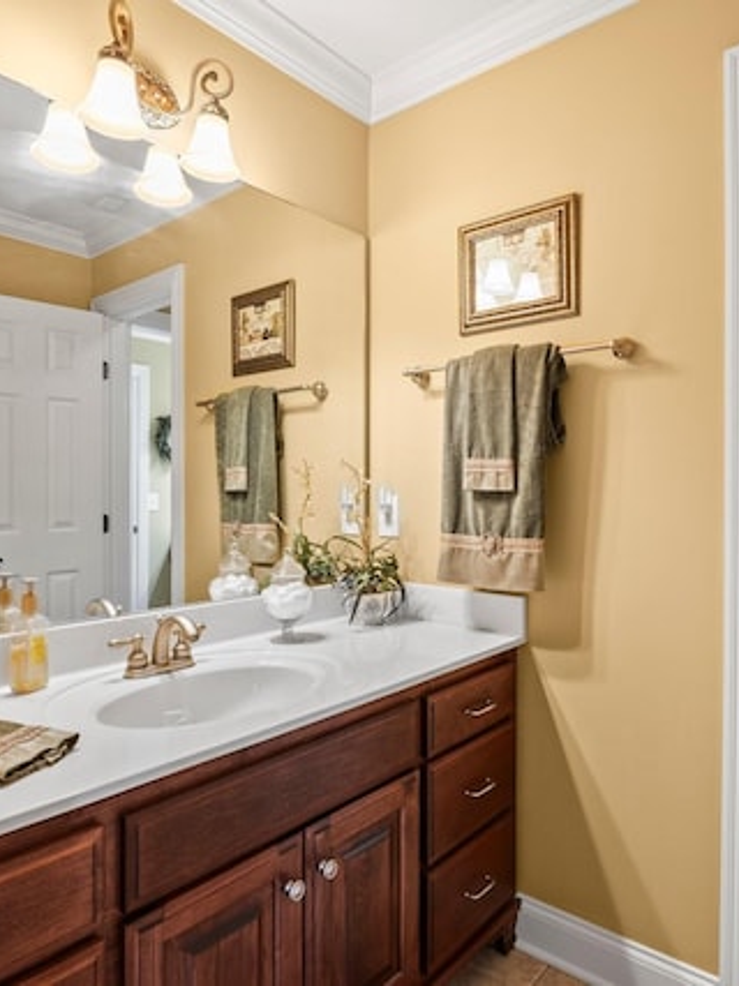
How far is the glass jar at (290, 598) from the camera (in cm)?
175.3
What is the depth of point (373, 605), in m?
1.942
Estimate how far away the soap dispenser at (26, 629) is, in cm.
128.5
